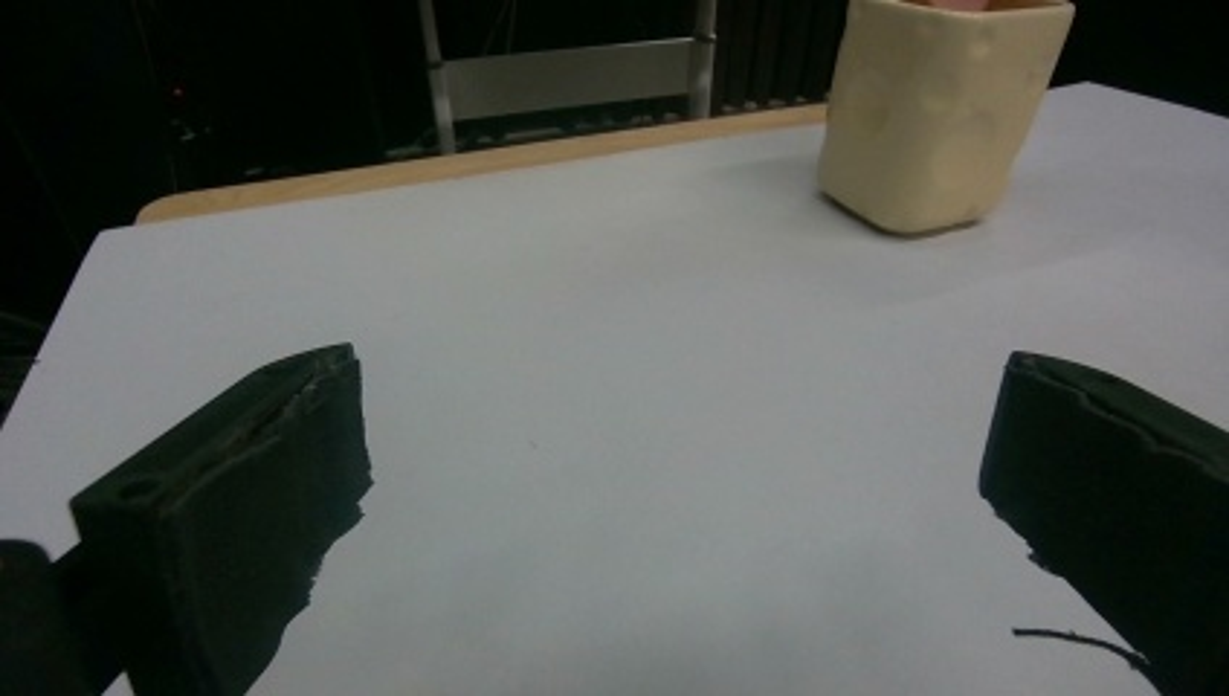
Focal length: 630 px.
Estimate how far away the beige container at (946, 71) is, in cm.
31.5
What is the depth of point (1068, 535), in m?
0.079
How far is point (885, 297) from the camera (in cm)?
29.7
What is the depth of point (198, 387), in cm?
24.5
